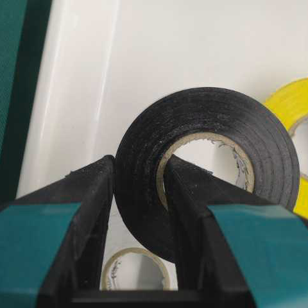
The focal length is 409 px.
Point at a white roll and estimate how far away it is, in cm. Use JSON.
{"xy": [135, 276], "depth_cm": 23.1}
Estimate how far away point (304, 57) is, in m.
0.228
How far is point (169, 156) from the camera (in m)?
0.141
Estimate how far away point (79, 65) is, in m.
0.228
